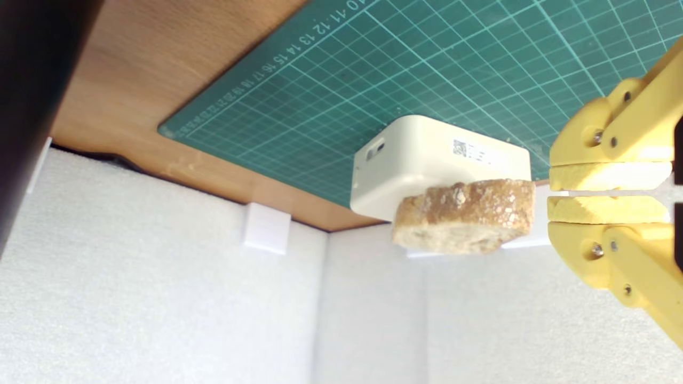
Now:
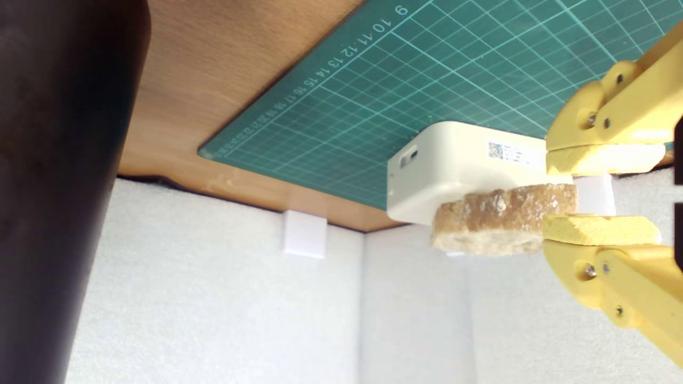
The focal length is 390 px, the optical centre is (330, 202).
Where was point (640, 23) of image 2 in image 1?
[606, 24]
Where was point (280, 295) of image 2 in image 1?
[236, 289]
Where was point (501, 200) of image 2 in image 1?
[461, 193]
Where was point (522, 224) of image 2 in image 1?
[479, 217]
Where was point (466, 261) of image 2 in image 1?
[425, 263]
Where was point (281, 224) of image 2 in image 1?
[243, 217]
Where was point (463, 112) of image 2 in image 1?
[431, 106]
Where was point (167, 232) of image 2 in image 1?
[119, 214]
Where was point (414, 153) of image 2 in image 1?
[380, 146]
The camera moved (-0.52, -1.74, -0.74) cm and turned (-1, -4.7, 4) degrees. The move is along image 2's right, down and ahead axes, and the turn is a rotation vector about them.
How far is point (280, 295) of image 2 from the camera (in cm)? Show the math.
Match in image 1: (236, 289)
Lens distortion: small
Corrected for the turn = (236, 289) rotated by (1, 4.7, -4) degrees = (275, 286)
Parallax in y = 286 - 295 = -9 px, too small to triangulate
Depth by eye: about 61.2 cm
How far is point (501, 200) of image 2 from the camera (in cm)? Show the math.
Match in image 1: (461, 193)
Lens distortion: small
Corrected for the turn = (461, 193) rotated by (1, 4.7, -4) degrees = (497, 175)
Parallax in y = 175 - 200 = -25 px
Pixels from centre = 175 - 202 = -27 px
Depth = (focal length * move down - pixels from centre * move ahead) / parallax = (390 * (-1.74) - (-27) * (-0.74)) / (-25) = (-678.6 - 19.98) / (-25) = -698.58 / (-25) = 27.9 cm
